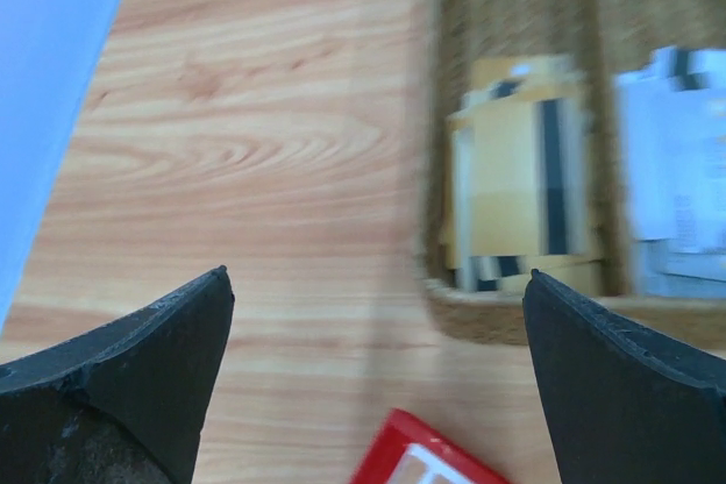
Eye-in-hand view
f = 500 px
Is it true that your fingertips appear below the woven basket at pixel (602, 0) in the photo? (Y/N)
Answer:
Y.
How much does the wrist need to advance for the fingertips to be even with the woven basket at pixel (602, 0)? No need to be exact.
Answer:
21 centimeters.
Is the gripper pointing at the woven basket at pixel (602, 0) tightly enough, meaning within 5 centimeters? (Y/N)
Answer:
N.
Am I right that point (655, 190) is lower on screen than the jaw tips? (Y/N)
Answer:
N.
